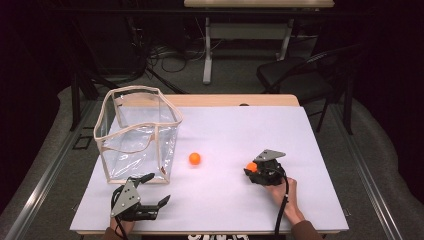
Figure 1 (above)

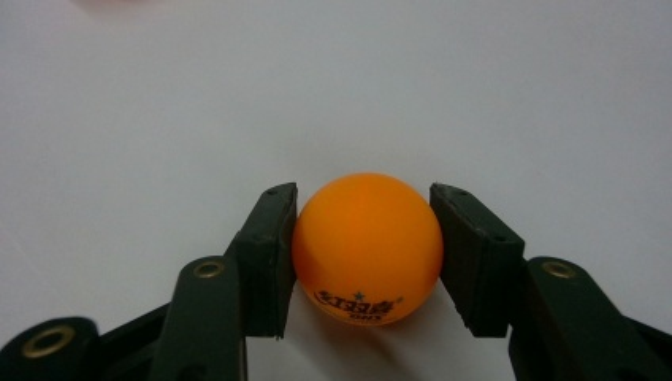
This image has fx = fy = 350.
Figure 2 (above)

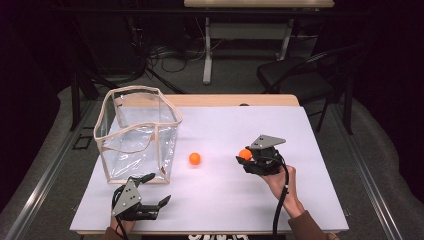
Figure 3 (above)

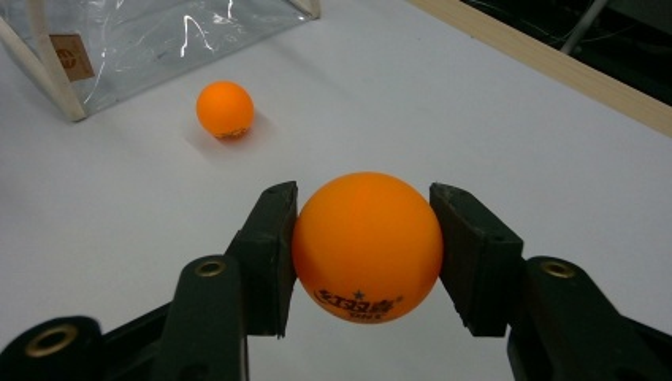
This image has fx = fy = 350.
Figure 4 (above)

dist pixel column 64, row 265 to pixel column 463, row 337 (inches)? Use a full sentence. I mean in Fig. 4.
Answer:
The straight-line distance between pixel column 64, row 265 and pixel column 463, row 337 is 9.1 inches.
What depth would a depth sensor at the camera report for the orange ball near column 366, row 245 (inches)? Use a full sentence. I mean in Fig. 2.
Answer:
As far as I can tell, the orange ball near column 366, row 245 is 2.7 inches from the camera.
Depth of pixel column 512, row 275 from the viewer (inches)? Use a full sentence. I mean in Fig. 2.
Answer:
As far as I can tell, pixel column 512, row 275 is 2.7 inches from the camera.
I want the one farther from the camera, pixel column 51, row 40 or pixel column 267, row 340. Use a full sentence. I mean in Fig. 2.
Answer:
Ranking pixel column 51, row 40 and pixel column 267, row 340 by depth, the farther comes out as pixel column 51, row 40.
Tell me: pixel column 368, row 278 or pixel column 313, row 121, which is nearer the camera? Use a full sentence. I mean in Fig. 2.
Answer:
Between pixel column 368, row 278 and pixel column 313, row 121, the lens is nearest to pixel column 368, row 278.
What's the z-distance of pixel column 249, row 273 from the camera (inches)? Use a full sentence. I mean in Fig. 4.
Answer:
Relative to the camera, pixel column 249, row 273 sits at a depth of 2.9 inches.
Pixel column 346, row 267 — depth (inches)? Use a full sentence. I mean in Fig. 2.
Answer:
The picture puts pixel column 346, row 267 at a depth of 2.7 inches.
